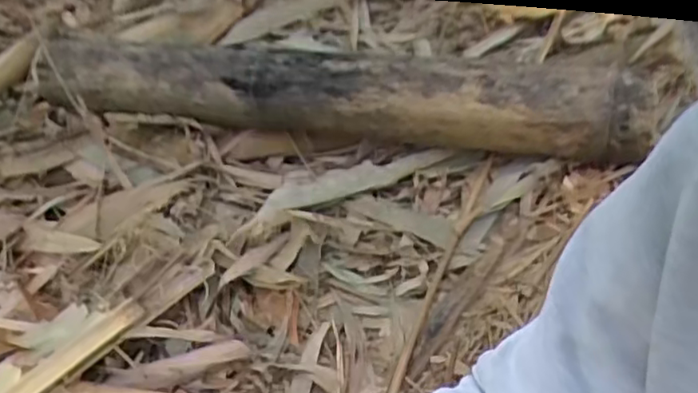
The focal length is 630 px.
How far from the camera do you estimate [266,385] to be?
0.74 m

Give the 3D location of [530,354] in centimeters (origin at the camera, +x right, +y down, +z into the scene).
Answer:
(9.7, 8.4, 33.7)

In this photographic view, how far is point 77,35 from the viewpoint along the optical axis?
1.29 metres

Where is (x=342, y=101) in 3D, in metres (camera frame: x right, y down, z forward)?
(-0.009, -0.129, 0.852)

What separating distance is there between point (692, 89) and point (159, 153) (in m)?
0.77

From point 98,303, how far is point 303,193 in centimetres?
29.6

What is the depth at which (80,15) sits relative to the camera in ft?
4.48

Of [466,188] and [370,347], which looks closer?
[370,347]

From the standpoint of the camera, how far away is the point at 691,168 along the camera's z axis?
0.770ft

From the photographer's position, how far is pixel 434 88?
2.646 feet

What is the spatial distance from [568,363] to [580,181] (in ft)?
1.75

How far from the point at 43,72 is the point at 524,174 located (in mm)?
725

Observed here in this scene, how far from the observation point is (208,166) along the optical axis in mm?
945

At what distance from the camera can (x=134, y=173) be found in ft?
3.11

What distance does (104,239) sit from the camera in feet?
2.91

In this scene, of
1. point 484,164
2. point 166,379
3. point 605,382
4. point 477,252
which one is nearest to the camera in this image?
point 605,382

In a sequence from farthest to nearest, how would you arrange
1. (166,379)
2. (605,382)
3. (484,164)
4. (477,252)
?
(484,164) > (477,252) > (166,379) > (605,382)

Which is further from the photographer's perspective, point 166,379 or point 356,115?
point 356,115

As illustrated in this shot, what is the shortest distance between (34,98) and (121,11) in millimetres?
476

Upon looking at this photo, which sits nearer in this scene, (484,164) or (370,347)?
(370,347)

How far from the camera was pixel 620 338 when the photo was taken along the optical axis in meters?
0.27

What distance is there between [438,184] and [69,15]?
96.0 centimetres

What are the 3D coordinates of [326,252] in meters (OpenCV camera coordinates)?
(-0.031, 0.075, 0.850)
